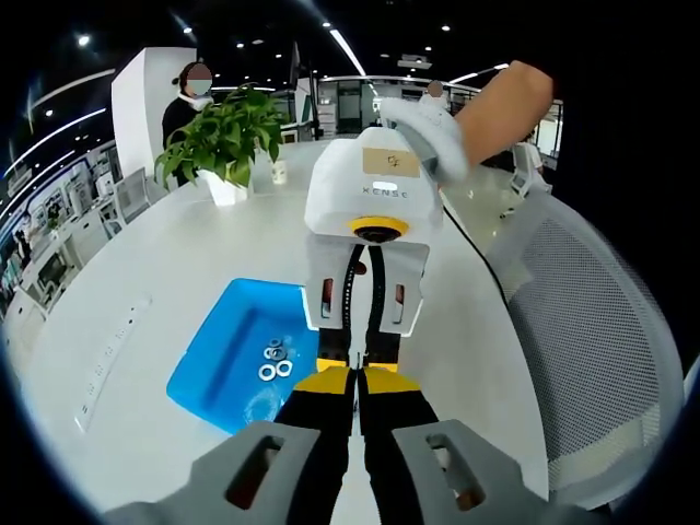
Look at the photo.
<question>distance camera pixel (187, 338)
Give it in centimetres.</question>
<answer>It's 24.0 centimetres away.</answer>
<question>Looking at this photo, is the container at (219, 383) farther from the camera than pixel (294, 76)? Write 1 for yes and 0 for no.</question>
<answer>0</answer>
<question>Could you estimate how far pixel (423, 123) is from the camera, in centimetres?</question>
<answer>9.4 centimetres, roughly.</answer>
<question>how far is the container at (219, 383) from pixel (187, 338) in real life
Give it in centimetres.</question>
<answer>Somewhere around 9.5 centimetres.</answer>
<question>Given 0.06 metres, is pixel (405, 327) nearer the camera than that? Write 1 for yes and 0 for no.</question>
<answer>0</answer>
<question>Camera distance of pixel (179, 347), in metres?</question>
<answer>About 0.226 metres.</answer>
